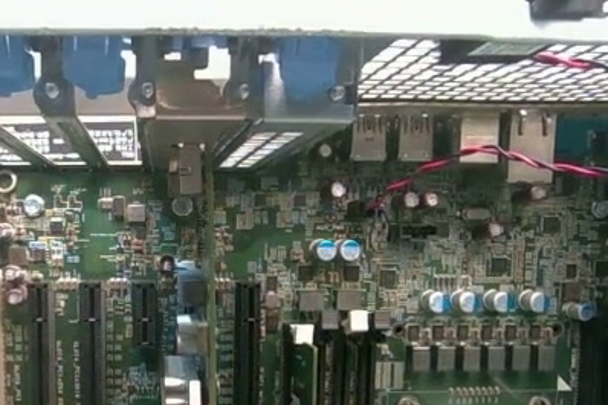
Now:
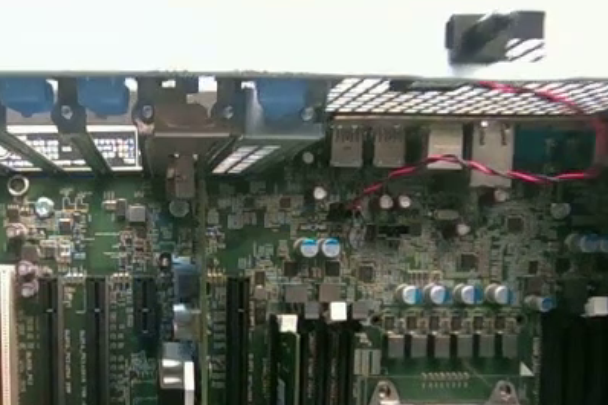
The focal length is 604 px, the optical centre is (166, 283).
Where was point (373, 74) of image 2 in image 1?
[436, 33]
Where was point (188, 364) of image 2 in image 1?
[194, 383]
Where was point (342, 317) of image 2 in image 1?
[363, 327]
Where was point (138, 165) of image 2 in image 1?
[137, 159]
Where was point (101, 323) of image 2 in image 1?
[97, 333]
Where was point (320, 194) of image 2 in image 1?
[338, 191]
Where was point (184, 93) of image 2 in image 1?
[191, 69]
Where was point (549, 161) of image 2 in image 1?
[590, 154]
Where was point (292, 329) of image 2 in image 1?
[308, 340]
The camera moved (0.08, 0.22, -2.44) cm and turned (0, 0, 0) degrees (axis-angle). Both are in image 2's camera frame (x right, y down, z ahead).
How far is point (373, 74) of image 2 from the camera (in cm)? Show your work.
In image 1: (436, 33)
Lens distortion: small
With the camera's turn undone = (436, 33) rotated by (0, 0, 0) degrees = (436, 33)
Parallax in x = 436 - 373 = 63 px
Pixels from centre = 436 - 166 = 270 px
Depth = (focal length * move right - pixels from centre * move ahead) / parallax = (604 * 0.08 - 270 * (-2.44)) / 63 = (48.32 - (-658.8)) / 63 = 707.12 / 63 = 11.2 cm
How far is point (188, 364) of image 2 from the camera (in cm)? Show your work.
In image 1: (194, 383)
Lens distortion: small
With the camera's turn undone = (194, 383) rotated by (0, 0, 0) degrees = (194, 383)
Parallax in y = 383 - 364 = 19 px
Pixels from centre = 383 - 283 = 100 px
Depth = (focal length * move down - pixels from centre * move ahead) / parallax = (604 * 0.22 - 100 * (-2.44)) / 19 = (132.88 - (-244)) / 19 = 376.88 / 19 = 19.8 cm
